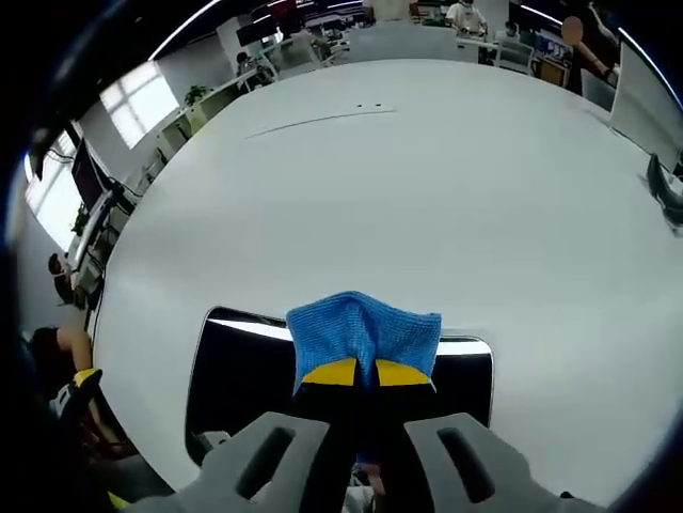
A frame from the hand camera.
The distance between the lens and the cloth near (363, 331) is 12 centimeters.
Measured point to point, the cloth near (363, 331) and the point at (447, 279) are 8 centimeters apart.
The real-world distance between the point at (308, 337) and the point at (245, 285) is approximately 9 centimeters.
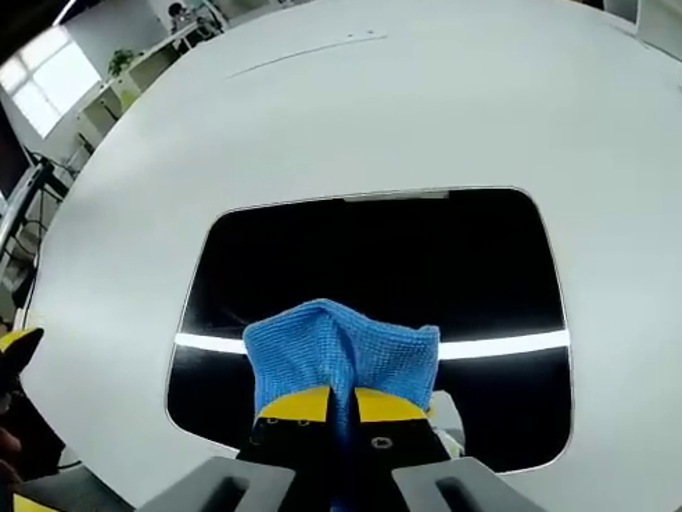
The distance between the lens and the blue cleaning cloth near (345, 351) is 11 centimeters.
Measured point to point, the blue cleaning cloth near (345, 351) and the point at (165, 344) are 14 centimeters apart.
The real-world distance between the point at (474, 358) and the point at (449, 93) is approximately 24 centimeters.
